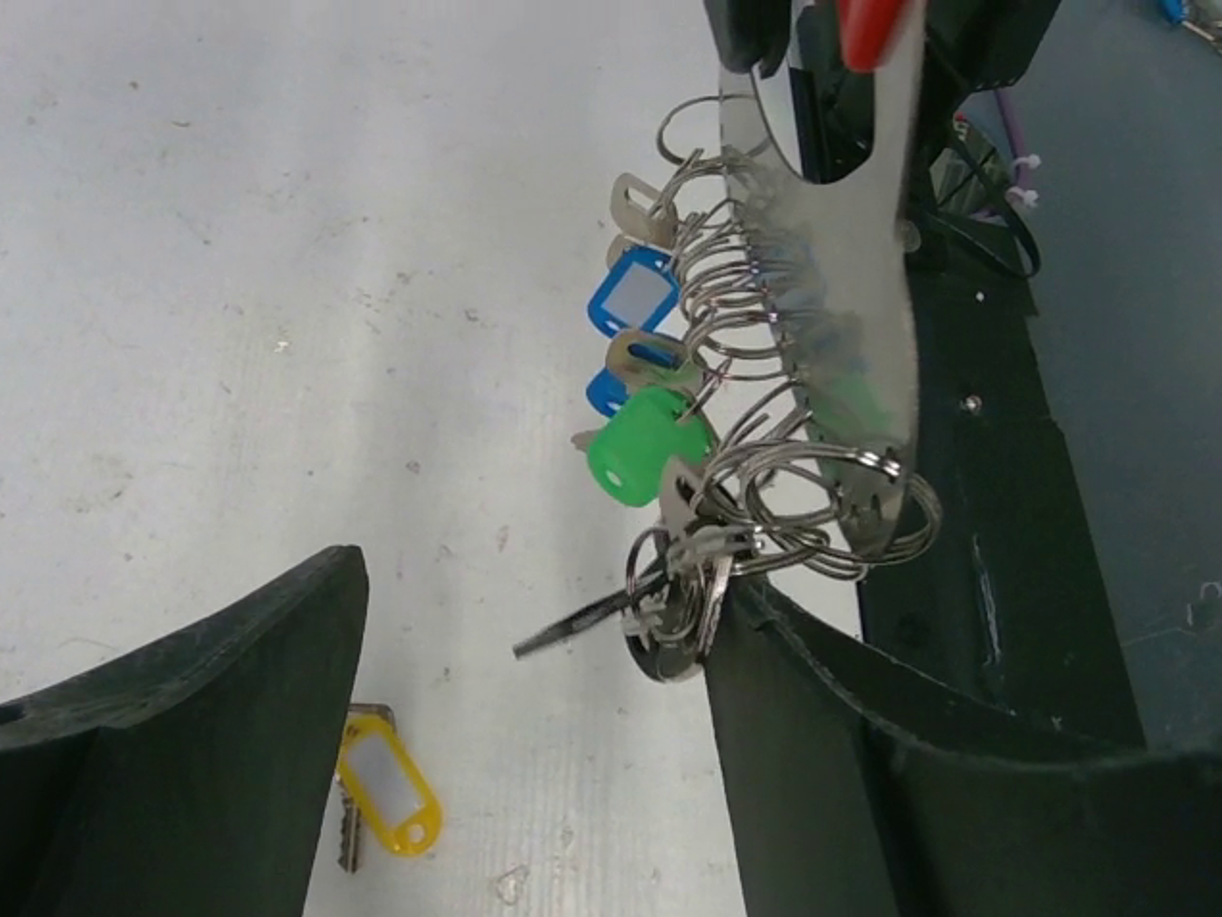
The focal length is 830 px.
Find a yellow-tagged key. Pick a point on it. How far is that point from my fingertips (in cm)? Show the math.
Where the fingertips would meet: pixel (529, 566), depth: about 14.9 cm
Yellow-tagged key: pixel (379, 773), depth: about 27.5 cm
Ahead = object depth - fingertip depth = 27.5 - 14.9 = 12.6 cm
Right of the fingertips: about -5.4 cm
Down from the fingertips: about 8.3 cm
Total distance = sqrt(ahead^2 + right^2 + down^2) = sqrt(12.6^2 + (-5.4)^2 + 8.3^2) = 16.0 cm
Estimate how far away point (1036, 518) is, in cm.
40.0
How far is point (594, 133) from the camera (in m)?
0.43
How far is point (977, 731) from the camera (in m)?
0.07
